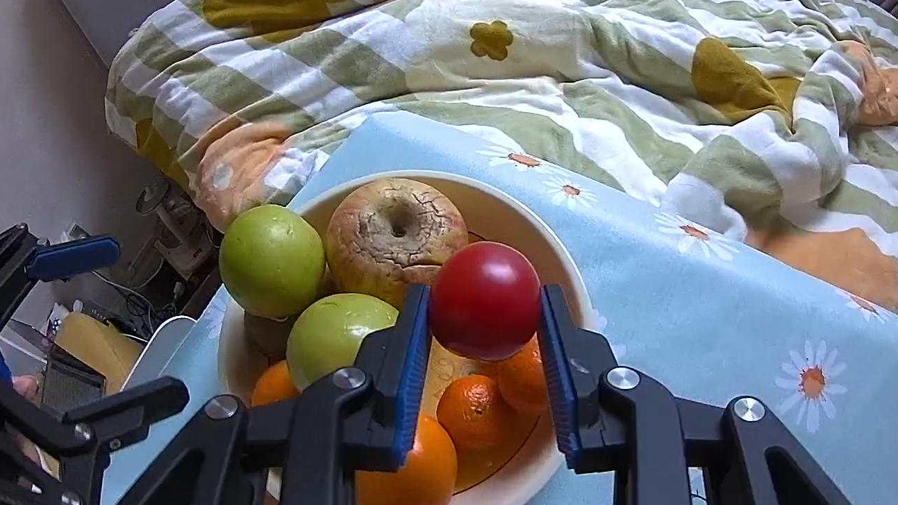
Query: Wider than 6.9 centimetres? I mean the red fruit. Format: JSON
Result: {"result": false}
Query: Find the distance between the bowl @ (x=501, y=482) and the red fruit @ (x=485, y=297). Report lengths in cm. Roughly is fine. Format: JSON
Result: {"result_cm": 12}
